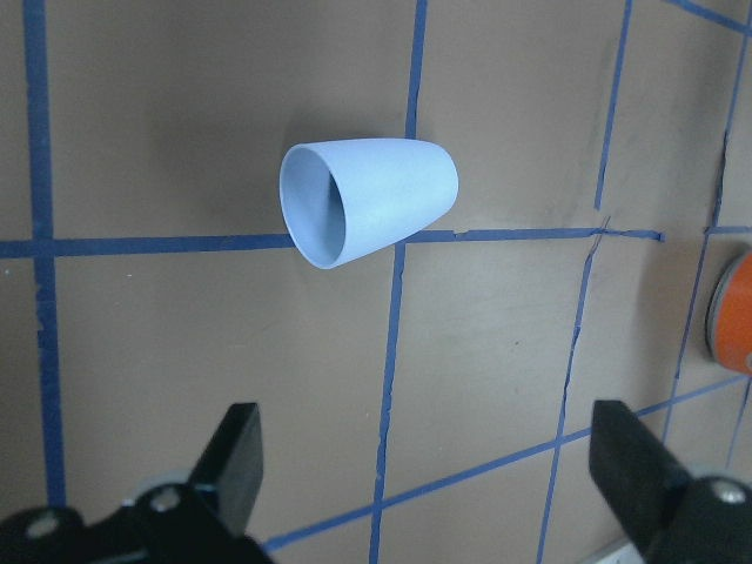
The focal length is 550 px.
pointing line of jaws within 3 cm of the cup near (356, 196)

no

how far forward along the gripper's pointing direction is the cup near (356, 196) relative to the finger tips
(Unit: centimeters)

Looking down the gripper's axis, the fingertips are behind the cup near (356, 196) by 17.1 cm.

